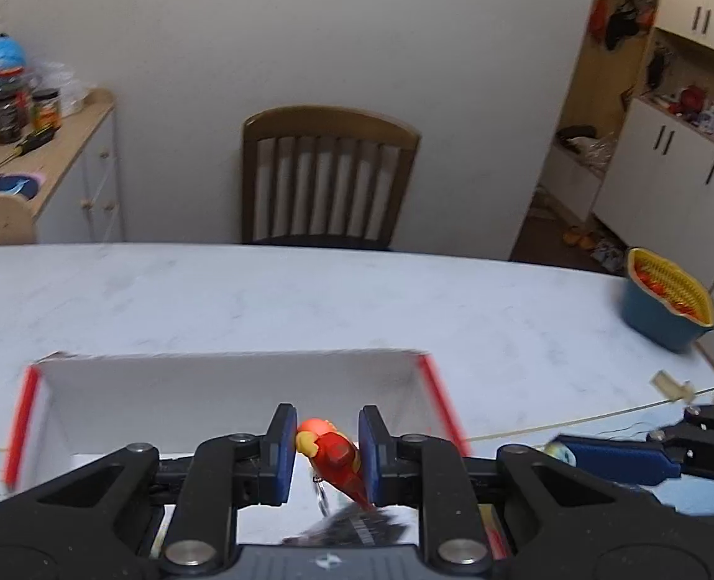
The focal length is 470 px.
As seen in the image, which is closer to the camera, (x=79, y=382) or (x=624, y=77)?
(x=79, y=382)

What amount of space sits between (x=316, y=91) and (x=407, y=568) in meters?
1.188

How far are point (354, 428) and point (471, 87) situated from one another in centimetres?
111.6

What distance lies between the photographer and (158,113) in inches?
40.45

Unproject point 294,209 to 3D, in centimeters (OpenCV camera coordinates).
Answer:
(-16.7, -21.6, 122.6)

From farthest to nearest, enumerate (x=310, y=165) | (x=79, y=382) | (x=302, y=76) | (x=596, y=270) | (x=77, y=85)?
(x=596, y=270) → (x=310, y=165) → (x=302, y=76) → (x=77, y=85) → (x=79, y=382)

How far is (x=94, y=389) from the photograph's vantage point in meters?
0.280

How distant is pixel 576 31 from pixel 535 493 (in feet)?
4.867

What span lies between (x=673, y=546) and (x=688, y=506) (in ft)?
1.633

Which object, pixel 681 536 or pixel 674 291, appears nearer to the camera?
pixel 681 536

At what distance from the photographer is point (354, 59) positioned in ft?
3.523

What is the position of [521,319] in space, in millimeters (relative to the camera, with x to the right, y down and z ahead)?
(216, 37, 583)

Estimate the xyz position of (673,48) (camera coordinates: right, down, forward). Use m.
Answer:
(1.889, -1.423, 1.983)

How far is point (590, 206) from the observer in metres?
2.658

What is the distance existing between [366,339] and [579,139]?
2923mm

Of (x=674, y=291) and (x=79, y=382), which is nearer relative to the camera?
(x=79, y=382)

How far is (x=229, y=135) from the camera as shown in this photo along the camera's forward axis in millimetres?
1118

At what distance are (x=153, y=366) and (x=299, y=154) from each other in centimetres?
95.2

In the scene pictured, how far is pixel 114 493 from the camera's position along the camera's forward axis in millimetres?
69

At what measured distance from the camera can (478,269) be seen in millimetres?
661

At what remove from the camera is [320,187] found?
1.235 metres

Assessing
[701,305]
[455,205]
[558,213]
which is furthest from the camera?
[558,213]

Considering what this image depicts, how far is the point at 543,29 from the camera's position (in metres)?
1.113
